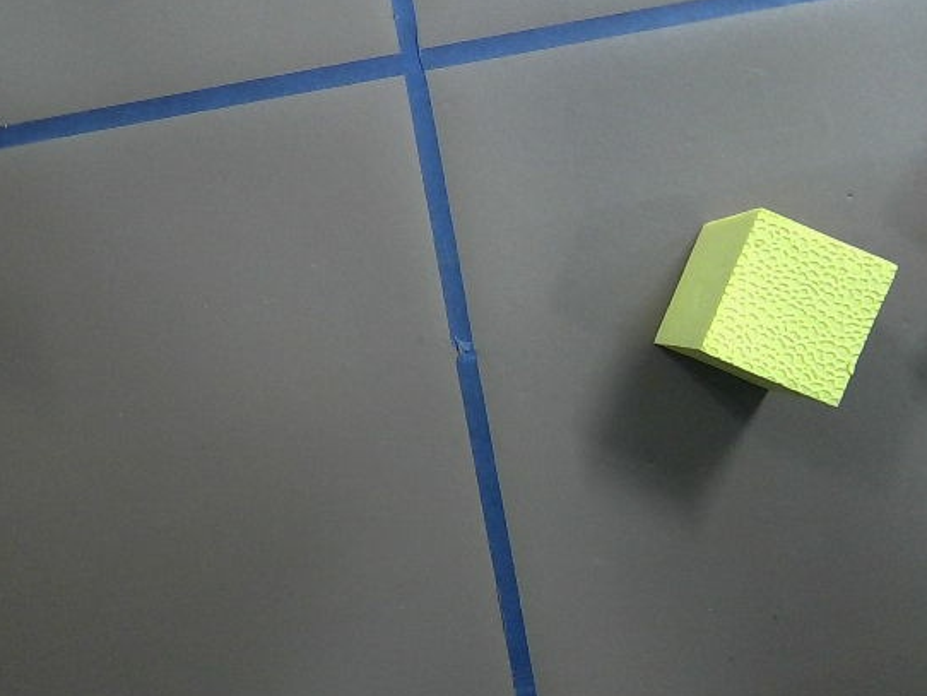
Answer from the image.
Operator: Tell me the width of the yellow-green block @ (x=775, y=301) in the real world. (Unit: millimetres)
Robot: 80 mm
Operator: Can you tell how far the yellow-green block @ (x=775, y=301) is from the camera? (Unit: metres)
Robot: 0.311 m
